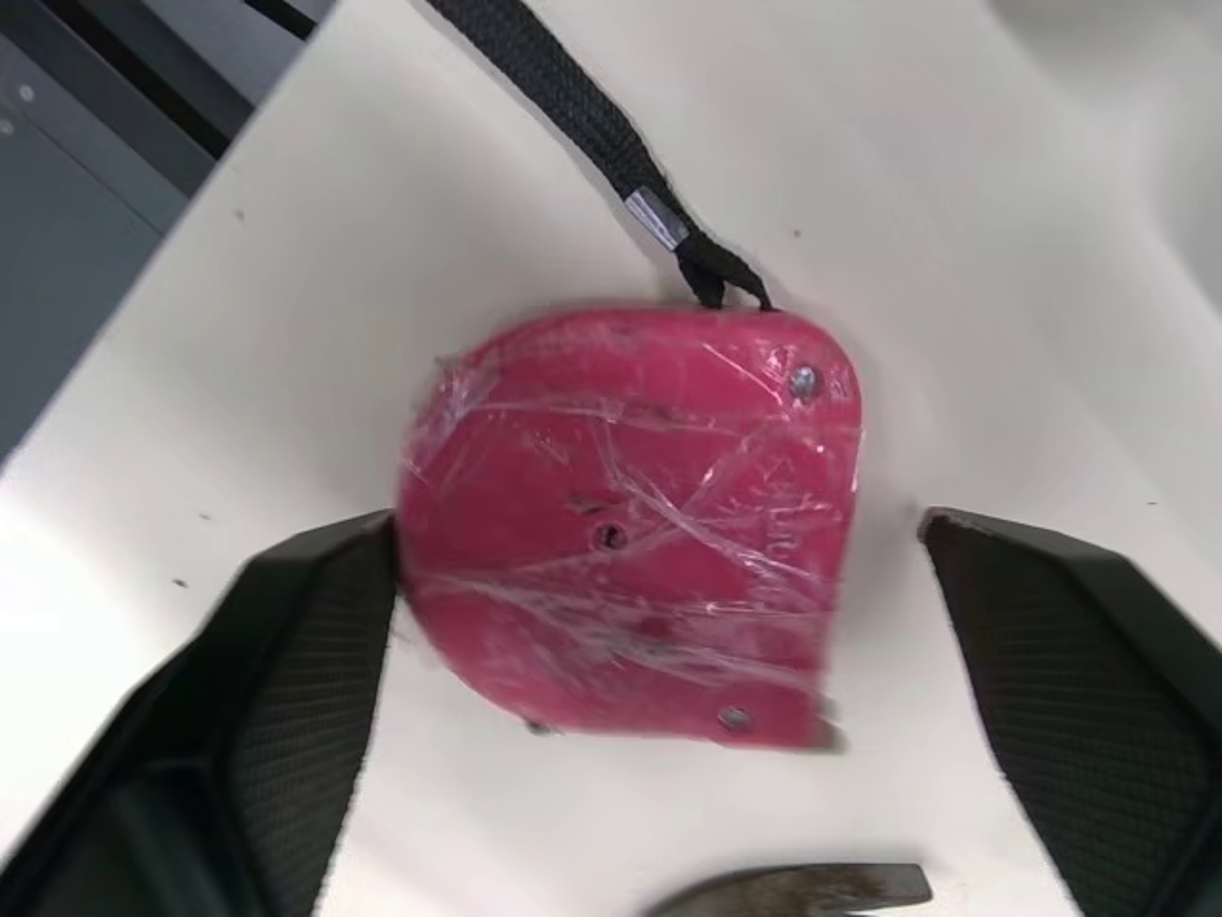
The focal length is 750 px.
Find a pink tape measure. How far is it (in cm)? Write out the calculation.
Location: (631, 528)
Edge pixels: (397, 497), (848, 537)
Span in pixels = sqrt((848 - 397)**2 + (537 - 497)**2) = 453 px
Real span ~ 5.4 cm
Distance from the camera = focal length * real span / span in pixels = 750 * 5.4 / 453 = 8.9 cm
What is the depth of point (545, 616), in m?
0.090
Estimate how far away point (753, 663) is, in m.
0.092
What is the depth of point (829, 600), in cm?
9.0
